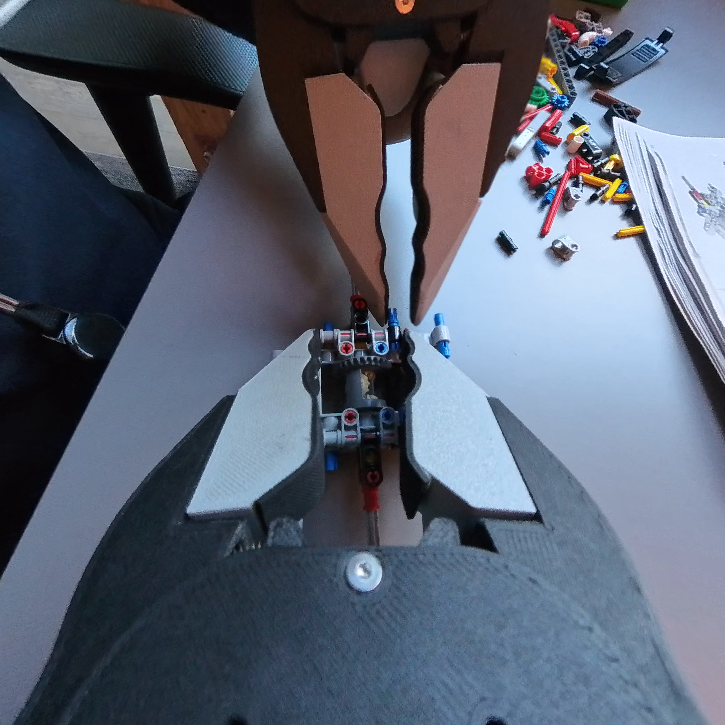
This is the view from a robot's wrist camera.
Find the distance between pixel (323, 531) and pixel (602, 243). (Unit: mm) Answer in JSON. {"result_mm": 248}
Which is further off, pixel (179, 461) or pixel (53, 81)? Answer in JSON. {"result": "pixel (53, 81)"}
Pixel (323, 531) is less than 74 millimetres from camera, true? Answer in JSON. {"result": false}
